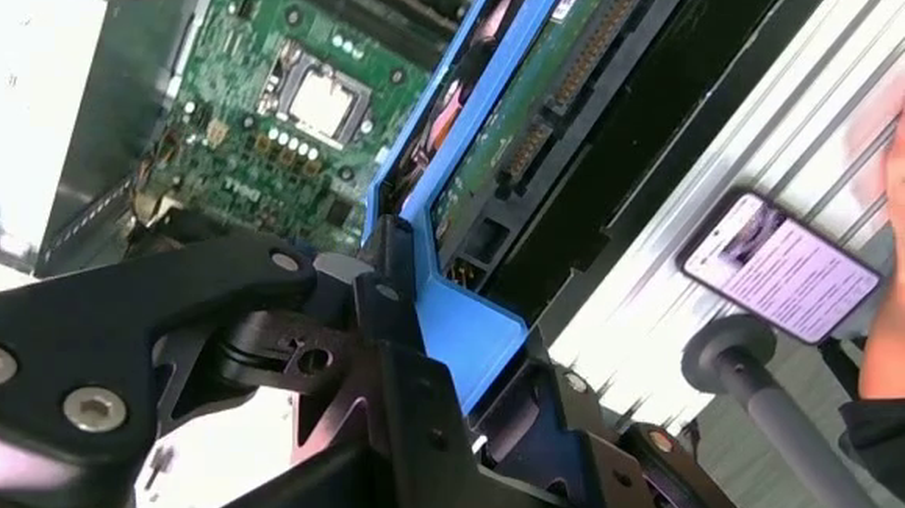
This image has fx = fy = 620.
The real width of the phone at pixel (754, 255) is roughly 7.7 cm.
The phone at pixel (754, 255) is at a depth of 48.1 cm.
